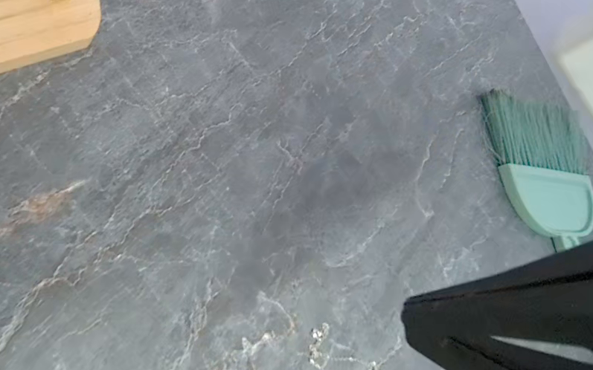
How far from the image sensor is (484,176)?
0.448m

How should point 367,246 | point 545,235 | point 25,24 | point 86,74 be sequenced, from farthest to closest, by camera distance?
point 545,235 > point 367,246 > point 86,74 > point 25,24

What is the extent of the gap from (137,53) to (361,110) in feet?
0.561

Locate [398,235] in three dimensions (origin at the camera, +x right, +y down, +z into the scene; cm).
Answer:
(6.1, 3.0, 36.2)

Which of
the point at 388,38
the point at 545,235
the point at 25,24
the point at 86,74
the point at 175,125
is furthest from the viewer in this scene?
the point at 545,235

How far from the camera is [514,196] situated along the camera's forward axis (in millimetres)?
458

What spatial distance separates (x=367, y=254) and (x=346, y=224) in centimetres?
2.2

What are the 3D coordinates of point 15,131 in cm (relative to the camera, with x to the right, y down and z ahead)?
(-13.1, -2.3, 21.0)

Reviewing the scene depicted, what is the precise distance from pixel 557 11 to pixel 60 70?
53.7 centimetres

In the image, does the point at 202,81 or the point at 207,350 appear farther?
the point at 202,81

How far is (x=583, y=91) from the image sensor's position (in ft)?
0.390

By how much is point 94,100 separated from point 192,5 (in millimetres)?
96

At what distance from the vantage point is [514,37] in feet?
1.826

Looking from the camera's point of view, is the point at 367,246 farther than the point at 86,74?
Yes

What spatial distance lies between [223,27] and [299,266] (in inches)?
5.70

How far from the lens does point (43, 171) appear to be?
0.704 ft

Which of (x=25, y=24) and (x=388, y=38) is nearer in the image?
(x=25, y=24)

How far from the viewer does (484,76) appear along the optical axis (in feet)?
1.629

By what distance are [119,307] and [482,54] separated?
15.97 inches

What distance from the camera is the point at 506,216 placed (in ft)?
1.477

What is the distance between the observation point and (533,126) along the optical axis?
1.648 ft

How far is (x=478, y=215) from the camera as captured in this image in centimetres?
42.7

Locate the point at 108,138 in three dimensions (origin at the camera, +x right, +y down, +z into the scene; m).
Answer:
(-0.096, -0.022, 0.241)
